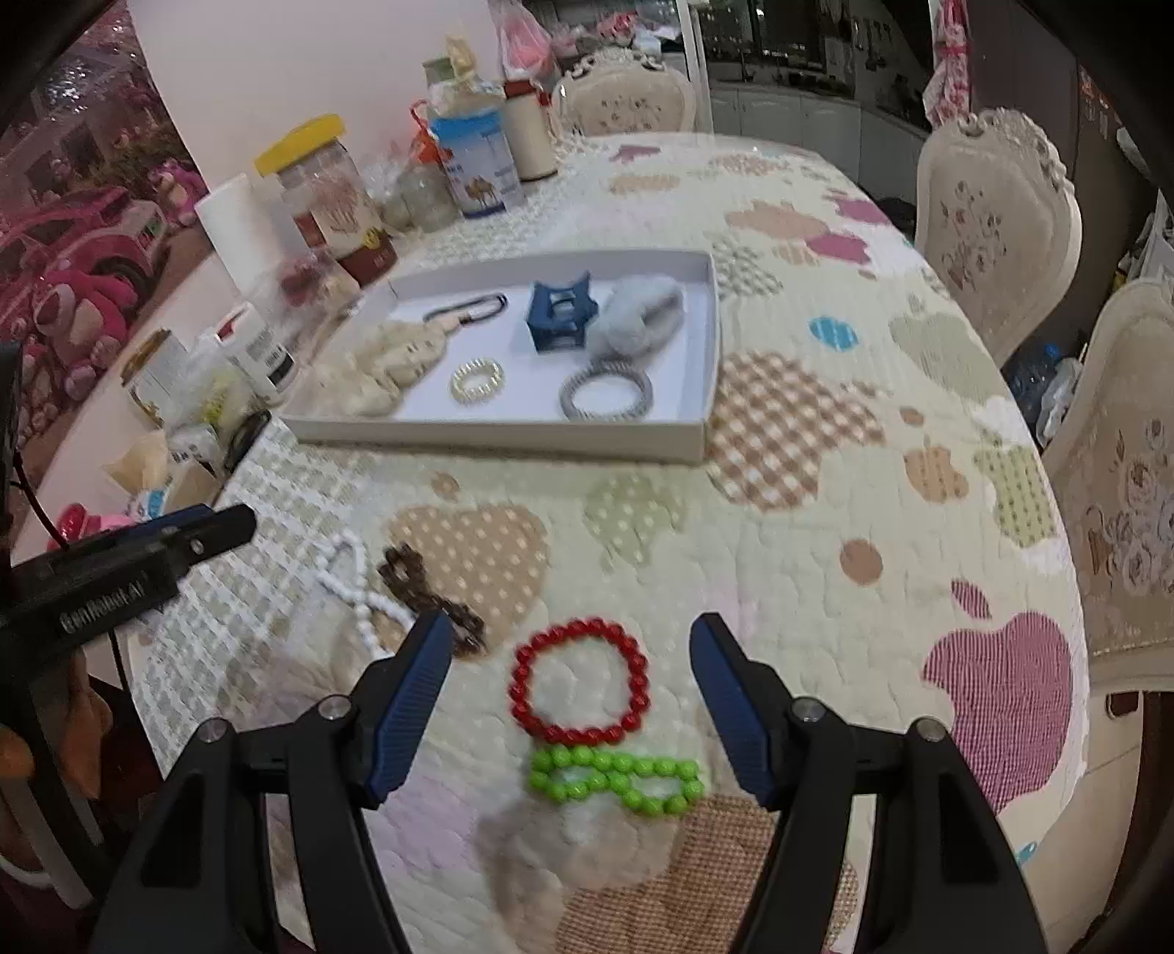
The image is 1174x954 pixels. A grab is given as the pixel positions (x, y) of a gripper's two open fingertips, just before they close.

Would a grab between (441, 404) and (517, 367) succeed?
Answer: Yes

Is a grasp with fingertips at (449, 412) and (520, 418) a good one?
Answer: No

